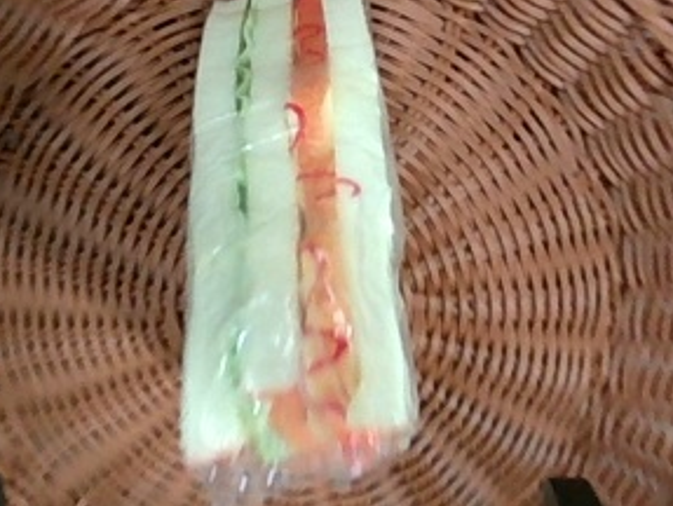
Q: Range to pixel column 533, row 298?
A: 301 mm from the camera.
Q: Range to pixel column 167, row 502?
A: 313 mm from the camera.
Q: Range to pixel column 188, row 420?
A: 195 mm from the camera.
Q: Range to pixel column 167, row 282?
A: 300 mm from the camera.
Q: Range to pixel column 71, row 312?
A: 299 mm from the camera.
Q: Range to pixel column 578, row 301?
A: 301 mm from the camera.
